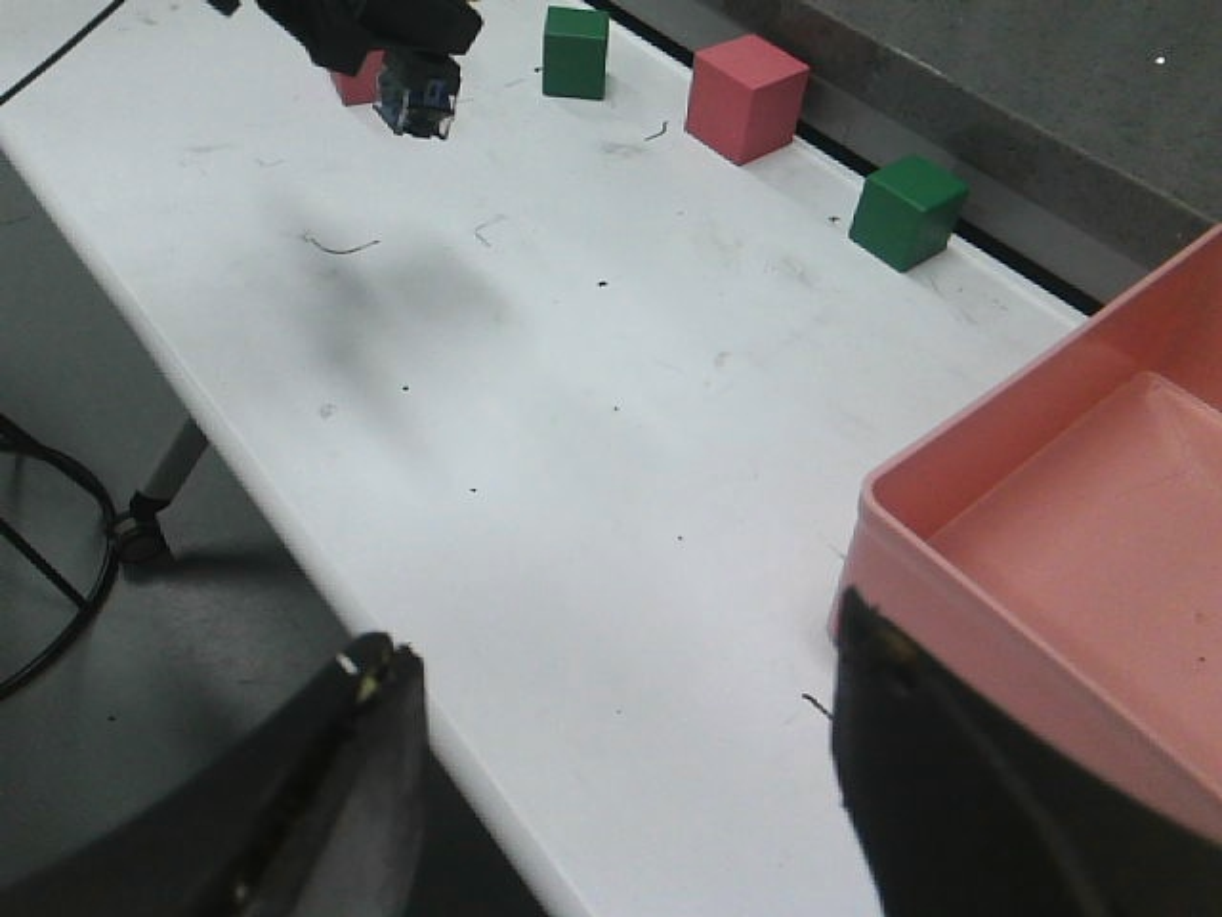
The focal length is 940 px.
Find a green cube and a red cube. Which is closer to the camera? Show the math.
Green cube: pixel (909, 205), depth ≈ 59.5 cm
Red cube: pixel (745, 100), depth ≈ 65.8 cm
Depths: 59.5 < 65.8
Answer: green cube
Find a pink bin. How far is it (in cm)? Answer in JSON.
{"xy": [1037, 543], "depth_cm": 48.1}
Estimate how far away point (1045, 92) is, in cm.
60.2
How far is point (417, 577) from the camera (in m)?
0.447
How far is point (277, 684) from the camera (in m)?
1.193
